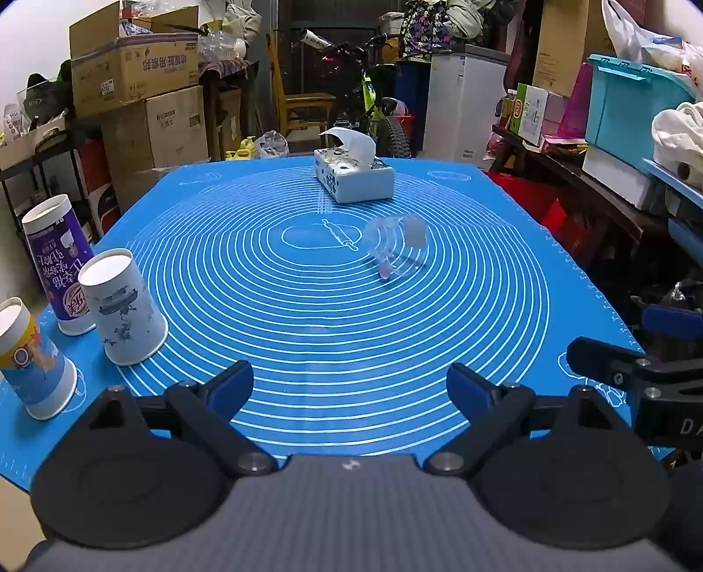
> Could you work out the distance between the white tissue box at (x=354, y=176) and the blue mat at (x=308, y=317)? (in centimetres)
24.0 cm
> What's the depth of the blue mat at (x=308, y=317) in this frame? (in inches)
10.9 in
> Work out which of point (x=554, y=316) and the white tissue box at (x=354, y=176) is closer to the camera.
point (x=554, y=316)
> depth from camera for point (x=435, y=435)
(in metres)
0.192 m
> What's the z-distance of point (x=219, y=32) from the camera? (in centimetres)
100.6 cm
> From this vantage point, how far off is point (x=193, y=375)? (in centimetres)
21.9 cm
